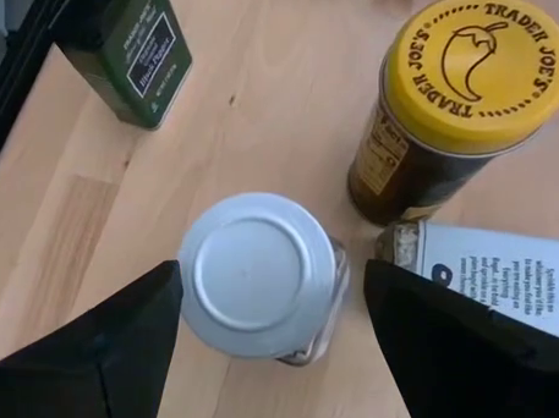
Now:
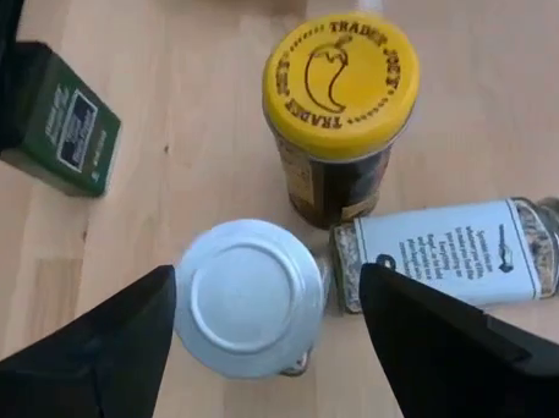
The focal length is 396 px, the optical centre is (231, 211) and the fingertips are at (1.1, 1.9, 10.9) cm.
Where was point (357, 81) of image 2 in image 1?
[502, 73]
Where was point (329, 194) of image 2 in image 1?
[402, 189]
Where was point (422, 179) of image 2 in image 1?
[493, 202]
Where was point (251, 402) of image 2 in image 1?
[251, 381]
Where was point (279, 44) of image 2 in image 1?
[418, 14]
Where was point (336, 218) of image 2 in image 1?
[395, 216]
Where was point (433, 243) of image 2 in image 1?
[497, 267]
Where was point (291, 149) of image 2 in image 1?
[394, 129]
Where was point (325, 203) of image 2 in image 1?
[394, 197]
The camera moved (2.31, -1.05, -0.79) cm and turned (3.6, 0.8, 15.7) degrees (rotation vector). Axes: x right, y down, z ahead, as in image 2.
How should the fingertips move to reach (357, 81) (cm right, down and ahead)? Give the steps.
Same point in image 1: (502, 73)
Lens distortion: small
With the camera's turn undone = (502, 73) rotated by (-3.6, -0.8, -15.7) degrees = (445, 37)
Disparity in x = 445 - 357 = 88 px
Pixels from centre = 445 - 231 = 214 px
Depth = (focal length * move right - pixels from centre * move ahead) / disparity = (396 * 2.31 - 214 * (-0.79)) / 88 = (914.76 - (-169.06)) / 88 = 1083.82 / 88 = 12.3 cm
Right of the camera = (x - centre x) * depth / focal length = (357 - 231) * 12.3 / 396 = 3.9 cm
Down from the camera = (y - centre y) * depth / focal length = (81 - 211) * 12.3 / 396 = -4.0 cm
Offset = (right, down, depth) - fingertips = (3.9, -4.0, 12.3) - (1.1, 1.9, 10.9) = (2.8, -5.9, 1.4) cm
Between the fingers? no
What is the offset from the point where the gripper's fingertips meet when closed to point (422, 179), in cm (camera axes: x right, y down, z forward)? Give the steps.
Same point in image 1: (493, 202)
Lens distortion: small
With the camera's turn undone = (493, 202) rotated by (-3.6, -0.8, -15.7) degrees = (475, 158)
Disparity in x = 475 - 422 = 53 px
Pixels from centre = 475 - 231 = 244 px
Depth = (focal length * move right - pixels from centre * move ahead) / disparity = (396 * 2.31 - 244 * (-0.79)) / 53 = (914.76 - (-192.76)) / 53 = 1107.52 / 53 = 20.9 cm
Right of the camera = (x - centre x) * depth / focal length = (422 - 231) * 20.9 / 396 = 10.1 cm
Down from the camera = (y - centre y) * depth / focal length = (179 - 211) * 20.9 / 396 = -1.7 cm
Offset = (right, down, depth) - fingertips = (10.1, -1.7, 20.9) - (1.1, 1.9, 10.9) = (9.0, -3.6, 10.0) cm
Between the fingers? no
